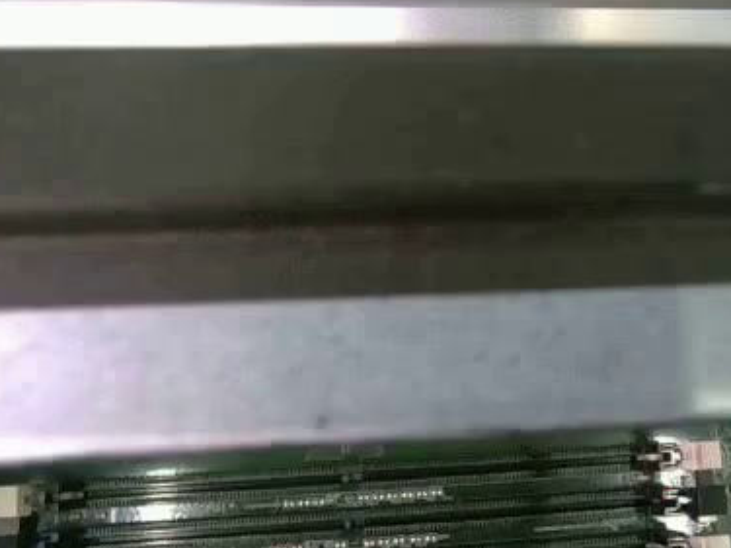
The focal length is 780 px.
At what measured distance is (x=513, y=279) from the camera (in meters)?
0.036

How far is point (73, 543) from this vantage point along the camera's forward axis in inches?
6.83

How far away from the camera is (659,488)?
173mm

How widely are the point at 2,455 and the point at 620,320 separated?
1.12 inches

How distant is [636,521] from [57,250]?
168mm

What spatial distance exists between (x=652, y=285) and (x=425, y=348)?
0.037 ft

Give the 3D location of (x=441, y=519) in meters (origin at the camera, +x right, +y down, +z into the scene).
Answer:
(0.018, 0.057, 0.176)

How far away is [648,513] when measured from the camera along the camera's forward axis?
17.4 centimetres

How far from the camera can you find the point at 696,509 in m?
0.163

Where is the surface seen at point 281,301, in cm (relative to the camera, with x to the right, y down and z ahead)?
(-0.4, 0.1, 3.6)

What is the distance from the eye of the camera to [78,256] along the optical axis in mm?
37

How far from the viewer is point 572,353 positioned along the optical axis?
3.6cm

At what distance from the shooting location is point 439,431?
3.5 cm

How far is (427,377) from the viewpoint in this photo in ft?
0.116

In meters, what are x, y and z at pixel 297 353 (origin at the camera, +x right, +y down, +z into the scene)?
(-0.003, 0.004, 0.036)
